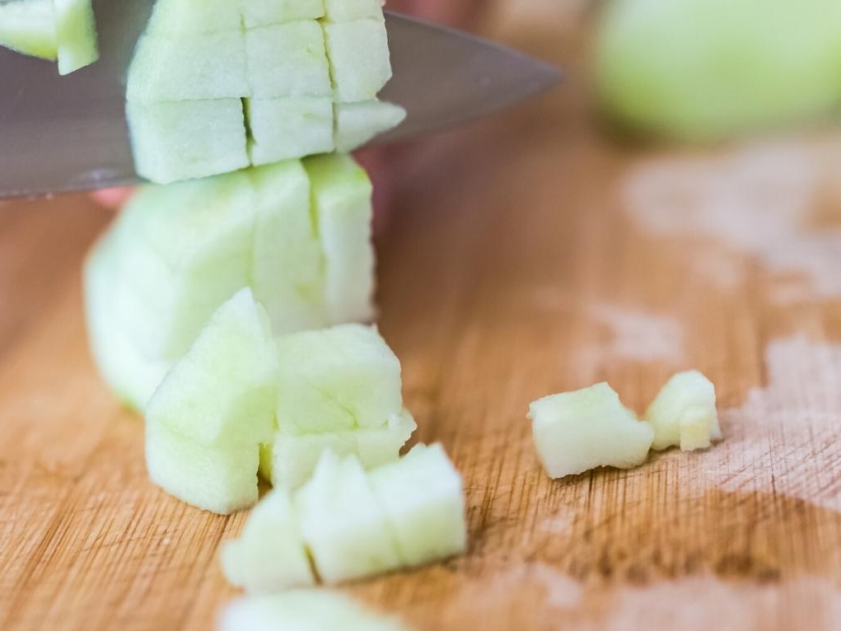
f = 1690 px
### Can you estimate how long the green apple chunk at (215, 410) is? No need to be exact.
About 3 cm.

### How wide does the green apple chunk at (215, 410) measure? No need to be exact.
Best guess: 2 cm.

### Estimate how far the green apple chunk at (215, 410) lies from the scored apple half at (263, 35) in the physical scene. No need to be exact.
About 6 cm apart.

